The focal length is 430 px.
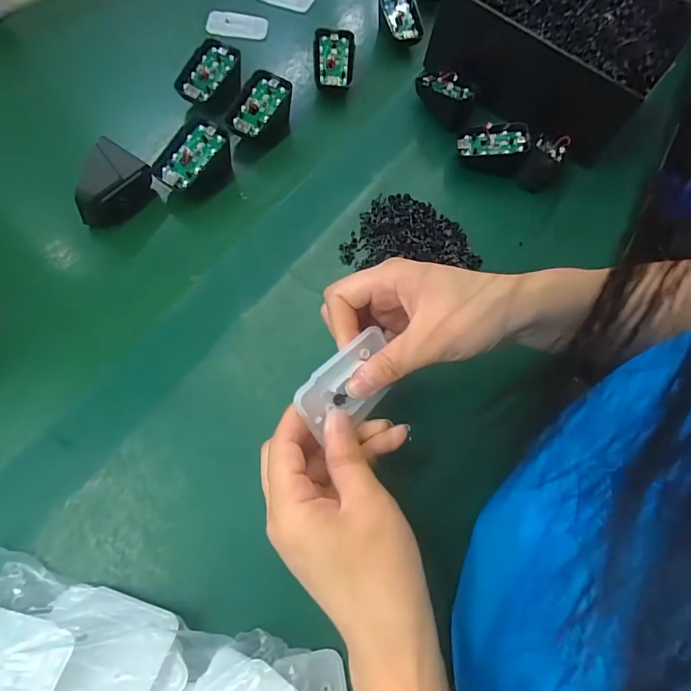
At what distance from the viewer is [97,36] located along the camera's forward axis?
530mm

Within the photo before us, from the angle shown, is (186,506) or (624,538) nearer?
(624,538)

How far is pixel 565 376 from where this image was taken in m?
0.33

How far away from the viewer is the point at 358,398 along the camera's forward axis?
24.4 centimetres

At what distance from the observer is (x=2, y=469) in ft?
0.91

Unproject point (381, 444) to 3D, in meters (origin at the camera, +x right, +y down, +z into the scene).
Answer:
(0.021, 0.056, 0.239)

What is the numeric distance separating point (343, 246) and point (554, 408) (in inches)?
8.62

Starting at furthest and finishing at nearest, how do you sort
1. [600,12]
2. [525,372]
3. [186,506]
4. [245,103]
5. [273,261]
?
[600,12] → [245,103] → [273,261] → [525,372] → [186,506]

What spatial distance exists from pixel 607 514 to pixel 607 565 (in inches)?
0.78

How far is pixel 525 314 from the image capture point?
23.6 cm

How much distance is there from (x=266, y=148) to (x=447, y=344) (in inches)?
12.47

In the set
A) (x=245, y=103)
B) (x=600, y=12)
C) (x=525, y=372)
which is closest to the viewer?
(x=525, y=372)

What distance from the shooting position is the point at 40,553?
256mm

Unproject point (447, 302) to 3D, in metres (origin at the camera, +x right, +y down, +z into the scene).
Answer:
(0.055, -0.023, 0.227)

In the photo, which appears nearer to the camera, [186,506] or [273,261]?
[186,506]

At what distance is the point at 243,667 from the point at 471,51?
55.8 cm

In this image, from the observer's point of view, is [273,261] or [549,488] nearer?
[549,488]

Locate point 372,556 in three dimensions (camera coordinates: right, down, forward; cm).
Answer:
(1.2, 8.8, 17.9)

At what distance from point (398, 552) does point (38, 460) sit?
9.54 inches

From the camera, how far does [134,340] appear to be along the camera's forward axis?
13.10 inches

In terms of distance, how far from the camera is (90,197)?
1.122 feet

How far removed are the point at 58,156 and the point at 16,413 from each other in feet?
1.41

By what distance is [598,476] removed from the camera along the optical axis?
0.607 feet
